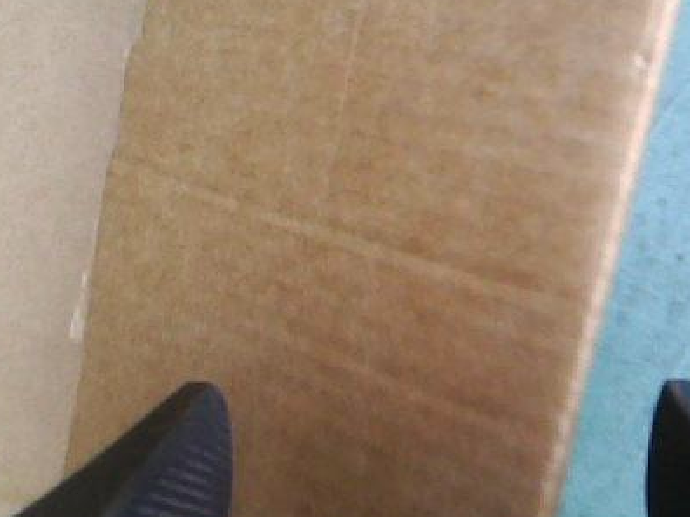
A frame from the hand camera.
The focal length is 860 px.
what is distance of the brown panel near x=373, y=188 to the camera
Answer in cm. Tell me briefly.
The brown panel near x=373, y=188 sits about 11.8 cm away.
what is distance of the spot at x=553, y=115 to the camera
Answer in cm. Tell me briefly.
The spot at x=553, y=115 sits about 9.8 cm away.
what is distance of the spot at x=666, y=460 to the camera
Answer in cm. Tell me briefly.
The spot at x=666, y=460 sits about 11.1 cm away.
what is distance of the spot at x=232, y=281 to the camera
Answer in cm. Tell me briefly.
The spot at x=232, y=281 sits about 14.1 cm away.
